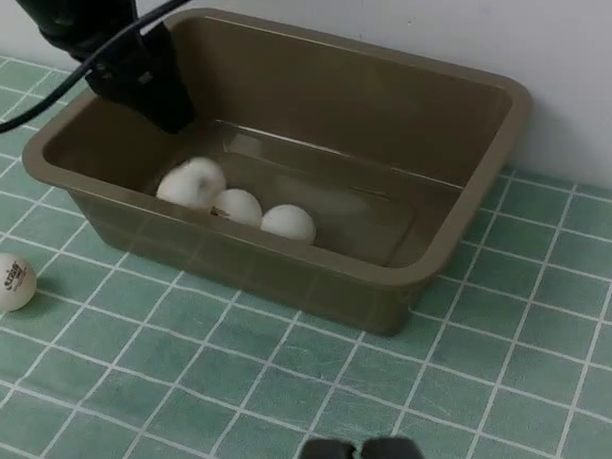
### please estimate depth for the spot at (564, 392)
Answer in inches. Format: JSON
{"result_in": 23.7}

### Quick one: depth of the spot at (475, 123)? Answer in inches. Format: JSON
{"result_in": 28.2}

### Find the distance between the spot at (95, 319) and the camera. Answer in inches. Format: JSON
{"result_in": 26.6}

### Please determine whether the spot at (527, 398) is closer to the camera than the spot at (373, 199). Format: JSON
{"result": true}

